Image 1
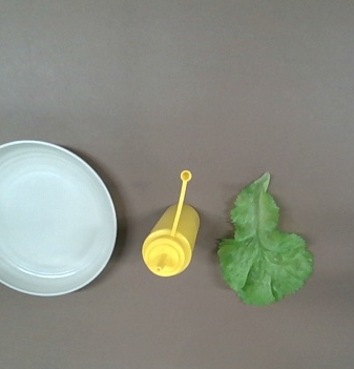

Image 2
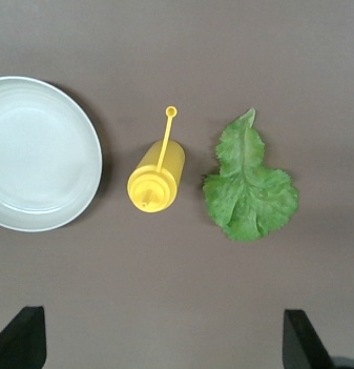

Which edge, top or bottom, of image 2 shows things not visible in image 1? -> bottom
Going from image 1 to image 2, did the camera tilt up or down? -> down
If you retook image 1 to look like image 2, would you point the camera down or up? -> down
